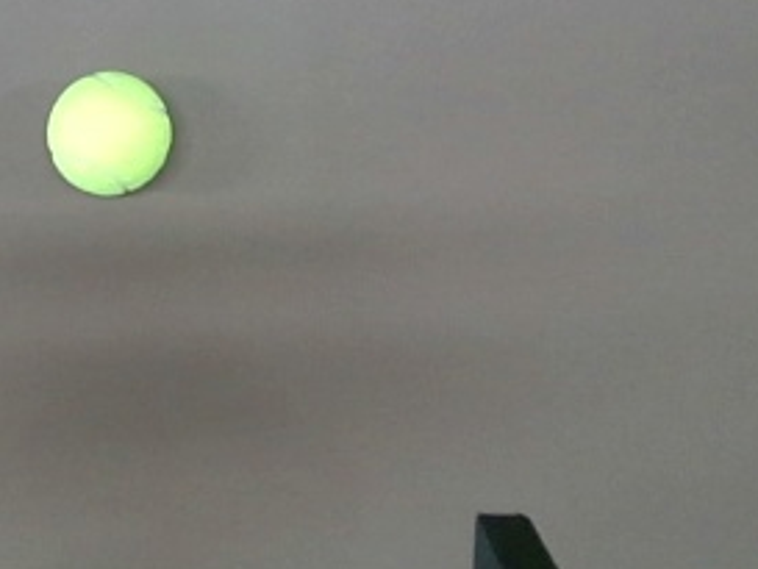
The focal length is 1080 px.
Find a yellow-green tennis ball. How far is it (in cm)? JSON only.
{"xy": [112, 120], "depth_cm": 56.2}
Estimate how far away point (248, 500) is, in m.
0.639
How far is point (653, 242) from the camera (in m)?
0.617
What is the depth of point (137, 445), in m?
0.635
